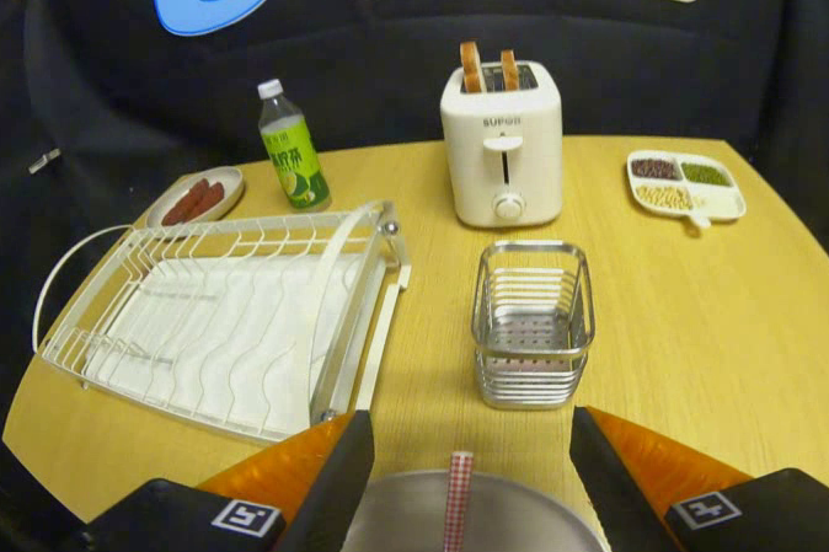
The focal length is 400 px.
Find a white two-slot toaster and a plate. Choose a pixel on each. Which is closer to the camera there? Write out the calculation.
White two-slot toaster: at (498, 121), depth ≈ 34.8 cm
Plate: at (225, 173), depth ≈ 61.2 cm
Comparison: 34.8 < 61.2
Closer: white two-slot toaster
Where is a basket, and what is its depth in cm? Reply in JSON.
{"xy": [531, 323], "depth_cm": 33.2}
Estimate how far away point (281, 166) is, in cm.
45.0
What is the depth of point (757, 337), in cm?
29.4
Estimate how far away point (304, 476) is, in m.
0.091
